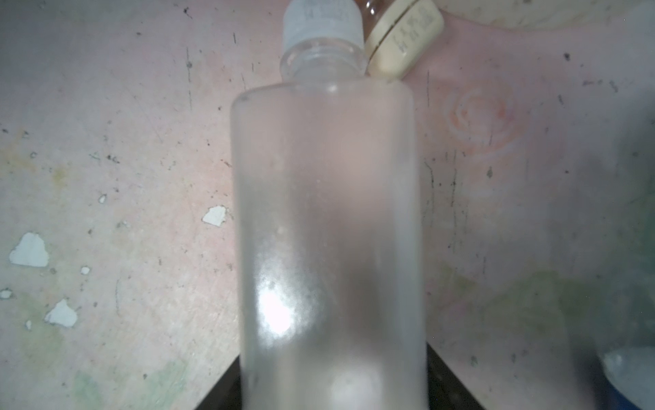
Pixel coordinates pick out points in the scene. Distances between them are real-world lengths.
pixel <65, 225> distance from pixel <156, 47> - 0.099 metres
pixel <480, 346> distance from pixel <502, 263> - 0.041 metres
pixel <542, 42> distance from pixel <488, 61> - 0.028 metres
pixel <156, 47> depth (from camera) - 0.120 metres
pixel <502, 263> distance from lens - 0.116 metres
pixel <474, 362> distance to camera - 0.116 metres
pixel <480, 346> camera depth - 0.116 metres
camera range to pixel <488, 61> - 0.116 metres
